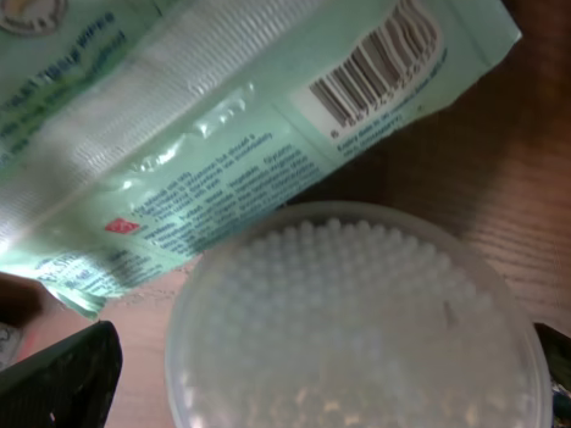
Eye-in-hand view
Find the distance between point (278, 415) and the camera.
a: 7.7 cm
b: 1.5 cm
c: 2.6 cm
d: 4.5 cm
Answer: a
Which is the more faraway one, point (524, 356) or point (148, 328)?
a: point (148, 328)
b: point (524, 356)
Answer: a
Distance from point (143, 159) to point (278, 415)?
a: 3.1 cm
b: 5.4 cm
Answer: b
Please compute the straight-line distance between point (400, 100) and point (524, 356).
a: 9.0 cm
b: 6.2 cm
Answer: b
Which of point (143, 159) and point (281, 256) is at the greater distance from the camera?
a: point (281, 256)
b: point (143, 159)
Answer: a
